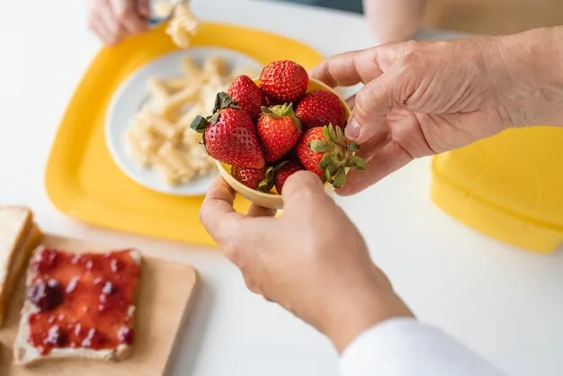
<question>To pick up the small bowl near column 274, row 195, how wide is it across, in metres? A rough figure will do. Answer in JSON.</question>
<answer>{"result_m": 0.11}</answer>
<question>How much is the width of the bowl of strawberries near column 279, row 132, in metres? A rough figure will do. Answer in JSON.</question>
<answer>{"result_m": 0.12}</answer>
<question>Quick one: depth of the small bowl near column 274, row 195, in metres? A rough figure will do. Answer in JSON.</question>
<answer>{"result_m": 0.82}</answer>
